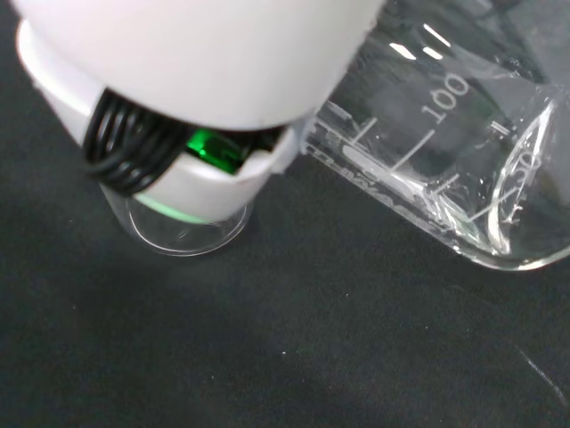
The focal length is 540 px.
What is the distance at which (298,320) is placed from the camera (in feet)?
0.727

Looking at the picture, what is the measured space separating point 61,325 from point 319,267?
0.348ft

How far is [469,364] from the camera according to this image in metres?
0.216

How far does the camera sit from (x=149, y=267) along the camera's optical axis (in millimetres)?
229

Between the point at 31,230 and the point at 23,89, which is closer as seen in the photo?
the point at 31,230

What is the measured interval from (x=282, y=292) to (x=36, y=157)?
0.428ft

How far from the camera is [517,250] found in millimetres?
238

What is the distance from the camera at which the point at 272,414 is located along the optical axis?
20.5cm

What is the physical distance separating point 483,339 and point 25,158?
21.5 cm

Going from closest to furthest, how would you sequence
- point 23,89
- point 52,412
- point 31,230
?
point 52,412 < point 31,230 < point 23,89

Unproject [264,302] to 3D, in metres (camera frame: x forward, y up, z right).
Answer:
(0.224, -0.036, -0.009)

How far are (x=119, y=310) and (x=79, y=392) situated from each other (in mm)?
33

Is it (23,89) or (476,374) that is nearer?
(476,374)

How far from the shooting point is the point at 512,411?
208mm

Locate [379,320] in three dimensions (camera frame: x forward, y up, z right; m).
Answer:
(0.223, -0.043, 0.038)

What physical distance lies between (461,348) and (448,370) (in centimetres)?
1.1

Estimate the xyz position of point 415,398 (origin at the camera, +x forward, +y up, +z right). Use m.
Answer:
(0.209, -0.070, 0.049)

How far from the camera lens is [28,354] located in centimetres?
21.2

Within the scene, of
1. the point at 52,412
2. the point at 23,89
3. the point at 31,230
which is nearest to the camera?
the point at 52,412

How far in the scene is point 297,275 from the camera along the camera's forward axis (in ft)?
0.757

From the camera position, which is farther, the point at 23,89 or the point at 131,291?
the point at 23,89

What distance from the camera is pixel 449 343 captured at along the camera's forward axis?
0.219m

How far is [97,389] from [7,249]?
0.073 metres
